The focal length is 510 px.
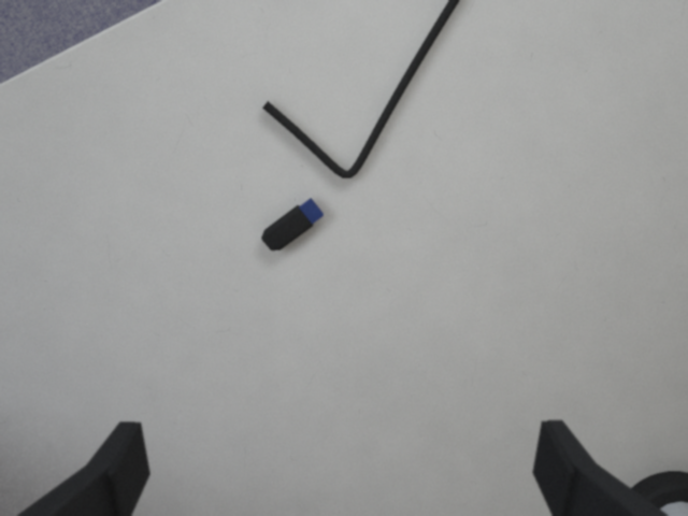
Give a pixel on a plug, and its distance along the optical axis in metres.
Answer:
(291,225), 0.399 metres

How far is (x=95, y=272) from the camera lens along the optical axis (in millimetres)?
420

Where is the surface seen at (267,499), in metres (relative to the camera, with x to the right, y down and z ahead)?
(-0.077, 0.243, 0.515)

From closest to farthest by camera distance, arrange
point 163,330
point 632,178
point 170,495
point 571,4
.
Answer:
1. point 571,4
2. point 632,178
3. point 163,330
4. point 170,495

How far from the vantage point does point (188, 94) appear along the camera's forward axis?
1.217ft

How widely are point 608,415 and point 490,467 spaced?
123 millimetres

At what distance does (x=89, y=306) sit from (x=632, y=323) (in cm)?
46.9

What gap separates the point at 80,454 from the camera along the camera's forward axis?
0.49m

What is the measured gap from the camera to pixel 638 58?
1.211 ft

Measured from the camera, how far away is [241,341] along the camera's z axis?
44.7 cm

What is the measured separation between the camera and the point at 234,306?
1.426ft

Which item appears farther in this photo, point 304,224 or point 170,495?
point 170,495

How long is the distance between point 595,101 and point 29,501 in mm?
627

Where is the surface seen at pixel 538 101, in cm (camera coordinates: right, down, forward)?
(14.3, -11.6, 37.8)

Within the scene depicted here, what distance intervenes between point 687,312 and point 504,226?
0.617 ft

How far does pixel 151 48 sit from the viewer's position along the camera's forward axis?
0.36 metres

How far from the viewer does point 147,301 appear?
0.43m

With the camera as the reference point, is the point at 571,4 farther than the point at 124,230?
No
